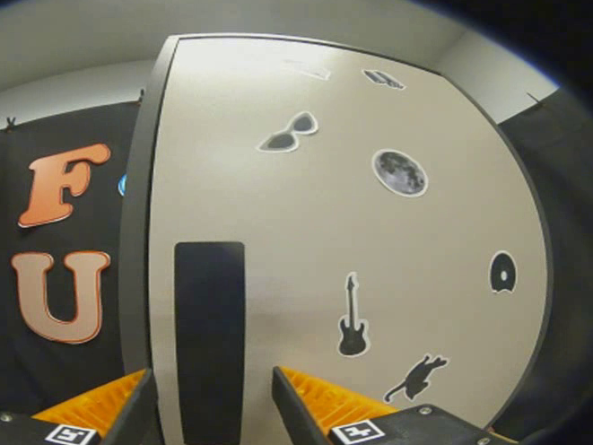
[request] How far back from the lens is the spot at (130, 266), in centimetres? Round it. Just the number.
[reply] 12
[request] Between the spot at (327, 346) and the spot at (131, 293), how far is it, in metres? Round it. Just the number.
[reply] 0.10
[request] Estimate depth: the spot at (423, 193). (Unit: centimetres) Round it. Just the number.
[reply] 17
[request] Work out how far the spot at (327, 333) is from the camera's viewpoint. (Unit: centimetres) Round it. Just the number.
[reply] 13
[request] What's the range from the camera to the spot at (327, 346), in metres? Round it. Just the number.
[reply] 0.13
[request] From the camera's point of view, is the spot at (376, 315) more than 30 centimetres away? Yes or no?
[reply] no
